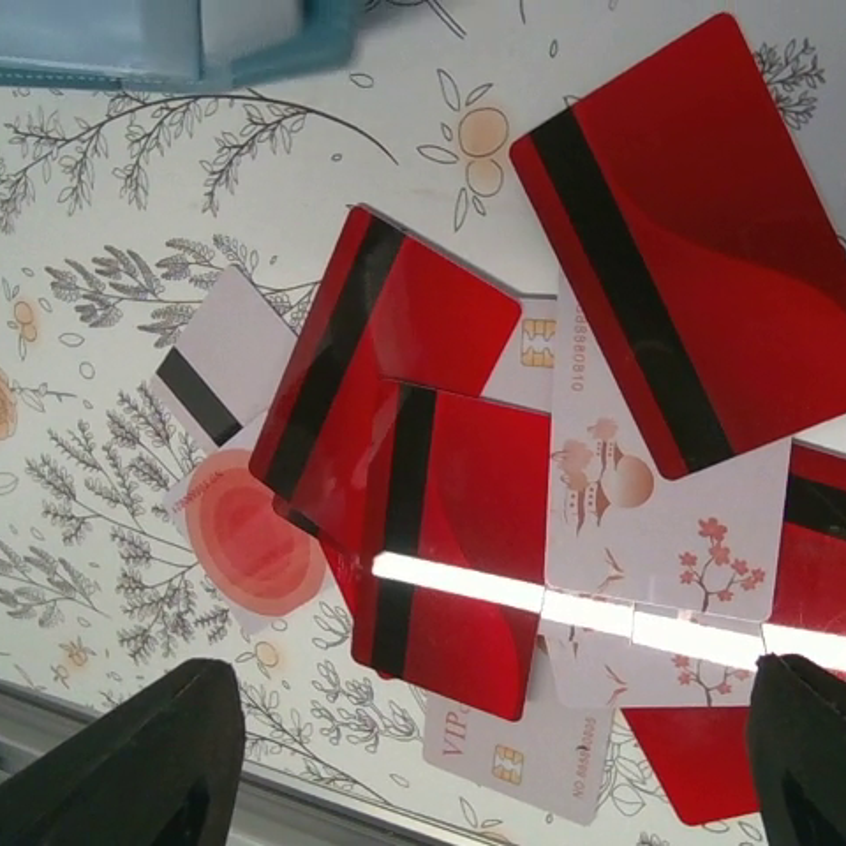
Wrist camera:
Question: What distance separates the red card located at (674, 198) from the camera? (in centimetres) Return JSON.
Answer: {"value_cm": 16.3}

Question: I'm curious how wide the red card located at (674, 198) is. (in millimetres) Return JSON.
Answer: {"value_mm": 54}

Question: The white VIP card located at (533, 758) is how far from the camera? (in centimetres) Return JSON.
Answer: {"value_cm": 21.4}

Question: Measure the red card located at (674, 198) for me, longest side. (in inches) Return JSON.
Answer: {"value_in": 3.4}

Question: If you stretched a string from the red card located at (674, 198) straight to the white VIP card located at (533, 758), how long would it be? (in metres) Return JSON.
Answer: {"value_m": 0.155}

